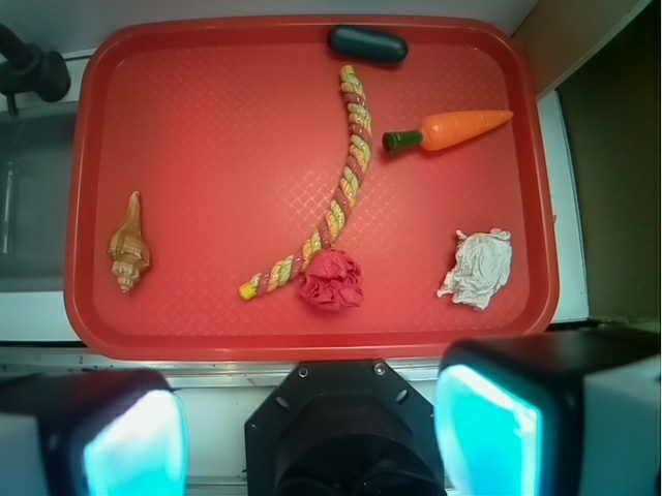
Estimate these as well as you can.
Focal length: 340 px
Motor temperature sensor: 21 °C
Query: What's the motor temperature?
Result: 21 °C
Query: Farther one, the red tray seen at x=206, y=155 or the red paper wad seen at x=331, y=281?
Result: the red tray
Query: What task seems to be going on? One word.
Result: Sorting
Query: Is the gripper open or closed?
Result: It's open.
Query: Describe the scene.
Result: A red tray holds a handful of small, varied objects, including a seashell, a toy carrot, a twisted rope-like stick, a dark rounded object and two crumpled pieces, one red and one white. Two gripper fingers with glowing cyan tips are in view at the bottom, with a black mount between them.
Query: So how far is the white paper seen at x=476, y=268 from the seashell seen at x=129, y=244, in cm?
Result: around 27.9 cm
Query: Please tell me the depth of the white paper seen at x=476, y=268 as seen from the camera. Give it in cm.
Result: around 26.7 cm
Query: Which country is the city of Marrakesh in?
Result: Marrakesh is in Morocco.
